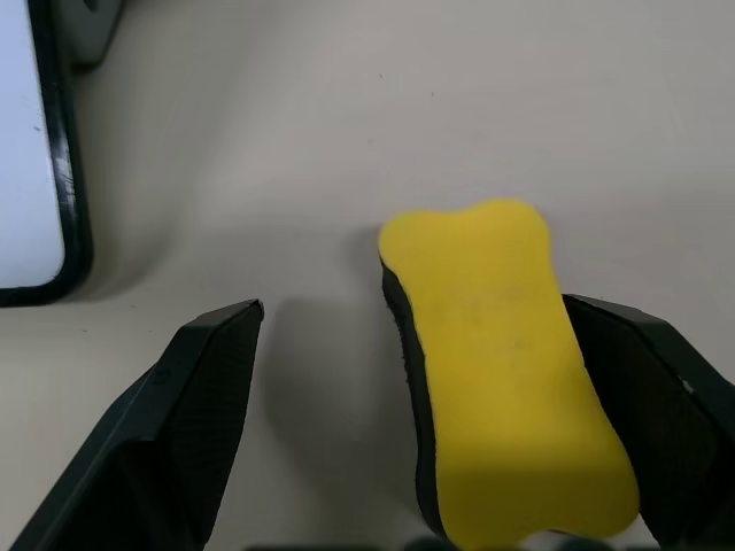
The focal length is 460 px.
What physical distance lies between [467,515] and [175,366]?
0.172 feet

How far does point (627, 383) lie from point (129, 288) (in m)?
0.11

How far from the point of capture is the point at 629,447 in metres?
0.07

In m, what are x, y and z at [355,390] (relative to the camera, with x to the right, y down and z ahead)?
(-0.001, 0.026, 0.101)

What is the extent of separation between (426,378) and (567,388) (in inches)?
0.98

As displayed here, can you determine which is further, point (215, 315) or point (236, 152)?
point (236, 152)

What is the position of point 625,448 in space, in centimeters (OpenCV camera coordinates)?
(4.3, 2.9, 7.4)

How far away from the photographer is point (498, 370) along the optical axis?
82 mm

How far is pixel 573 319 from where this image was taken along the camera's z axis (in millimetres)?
90

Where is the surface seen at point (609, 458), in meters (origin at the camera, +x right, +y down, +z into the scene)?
(0.041, 0.030, 0.074)

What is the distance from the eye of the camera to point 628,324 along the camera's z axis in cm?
7.6

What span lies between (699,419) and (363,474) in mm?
61

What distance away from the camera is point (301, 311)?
0.356 ft

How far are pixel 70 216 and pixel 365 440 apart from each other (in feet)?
0.26

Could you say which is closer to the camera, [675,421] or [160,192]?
[675,421]

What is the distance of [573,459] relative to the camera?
0.07m

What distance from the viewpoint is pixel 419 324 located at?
0.285ft

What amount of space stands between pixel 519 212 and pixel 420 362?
41 mm

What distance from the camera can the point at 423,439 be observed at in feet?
0.27

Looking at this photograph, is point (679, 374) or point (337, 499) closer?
point (679, 374)

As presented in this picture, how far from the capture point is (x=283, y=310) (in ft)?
0.36
